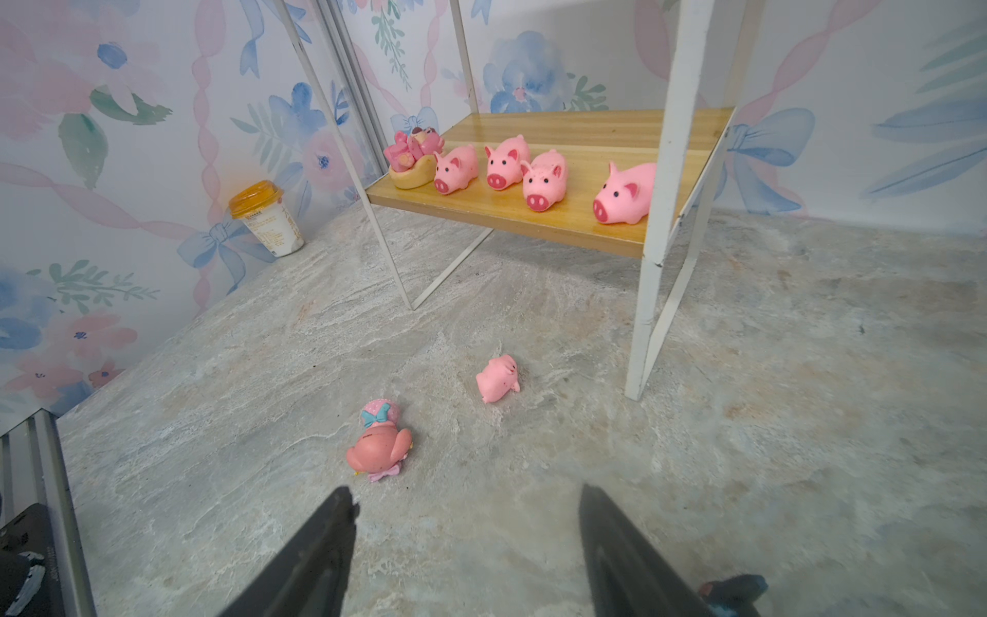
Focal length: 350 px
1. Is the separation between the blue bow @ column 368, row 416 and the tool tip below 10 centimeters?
No.
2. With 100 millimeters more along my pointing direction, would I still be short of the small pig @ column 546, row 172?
Yes.
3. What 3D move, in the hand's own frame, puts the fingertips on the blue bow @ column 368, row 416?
10.0 centimeters to the left, 14.3 centimeters down, 18.7 centimeters forward.
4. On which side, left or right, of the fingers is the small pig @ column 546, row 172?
right
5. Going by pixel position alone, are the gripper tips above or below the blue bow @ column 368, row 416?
Below.
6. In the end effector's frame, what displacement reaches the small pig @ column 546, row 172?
5.0 centimeters to the right, 5.9 centimeters up, 19.5 centimeters forward.
